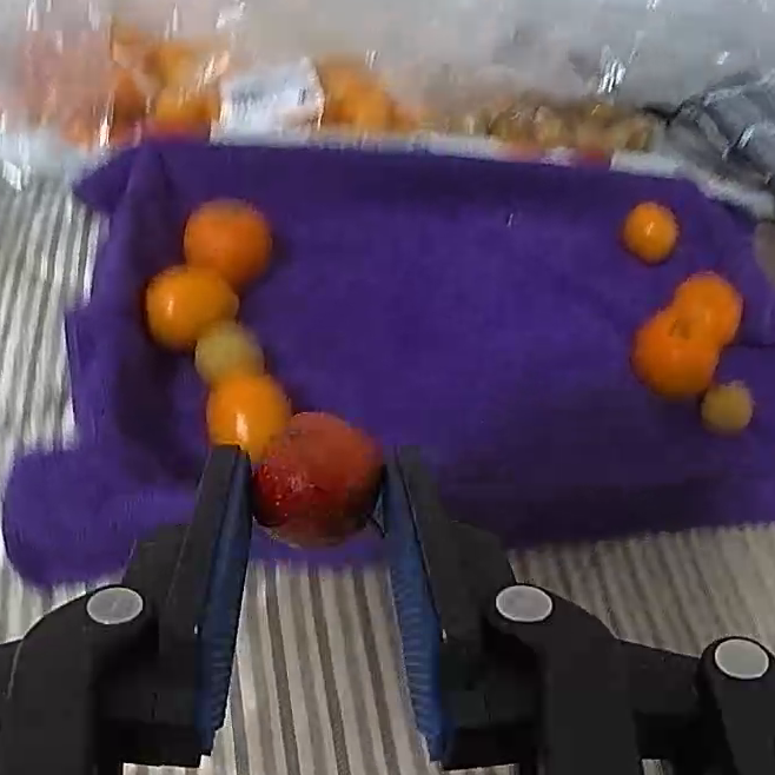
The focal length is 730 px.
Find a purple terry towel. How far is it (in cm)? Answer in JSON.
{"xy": [459, 307], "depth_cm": 34.1}
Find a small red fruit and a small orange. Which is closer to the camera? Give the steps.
Small red fruit: at (316, 483), depth ~ 11.0 cm
Small orange: at (185, 302), depth ~ 29.0 cm
Compare the depths: 11.0 < 29.0
Closer to the camera: small red fruit
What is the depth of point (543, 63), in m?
0.436
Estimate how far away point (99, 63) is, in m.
0.373
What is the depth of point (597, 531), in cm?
25.4
